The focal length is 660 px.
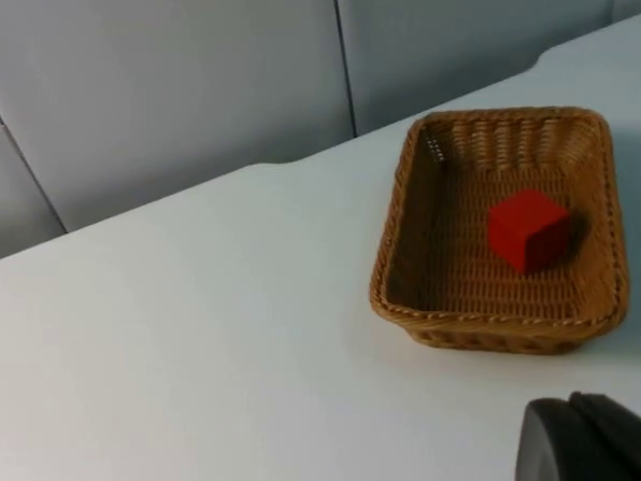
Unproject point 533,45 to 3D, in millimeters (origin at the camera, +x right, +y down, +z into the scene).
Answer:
(294, -268, 920)

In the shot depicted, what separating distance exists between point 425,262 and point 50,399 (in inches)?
14.64

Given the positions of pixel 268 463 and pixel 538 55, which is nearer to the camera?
pixel 268 463

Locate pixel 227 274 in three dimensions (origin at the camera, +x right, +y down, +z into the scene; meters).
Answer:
(-0.097, 0.036, 0.687)

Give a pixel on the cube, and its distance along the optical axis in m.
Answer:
(525, 228), 0.579 m

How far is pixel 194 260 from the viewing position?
715 mm

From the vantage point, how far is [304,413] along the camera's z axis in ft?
1.789

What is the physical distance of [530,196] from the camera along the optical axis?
1.997 feet

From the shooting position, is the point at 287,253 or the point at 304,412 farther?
the point at 287,253

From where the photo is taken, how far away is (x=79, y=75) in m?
0.733

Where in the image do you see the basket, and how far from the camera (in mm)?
(406, 188), 642 mm

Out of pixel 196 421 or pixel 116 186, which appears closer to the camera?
pixel 196 421

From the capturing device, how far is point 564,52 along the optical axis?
90.2cm

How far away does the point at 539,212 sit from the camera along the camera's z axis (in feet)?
1.937

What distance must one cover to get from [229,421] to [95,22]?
1.447 feet

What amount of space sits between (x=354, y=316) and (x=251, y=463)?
0.165 metres

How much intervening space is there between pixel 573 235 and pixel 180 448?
40.4cm

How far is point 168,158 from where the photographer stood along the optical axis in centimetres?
83.2

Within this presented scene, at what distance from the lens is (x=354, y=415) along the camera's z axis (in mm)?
535
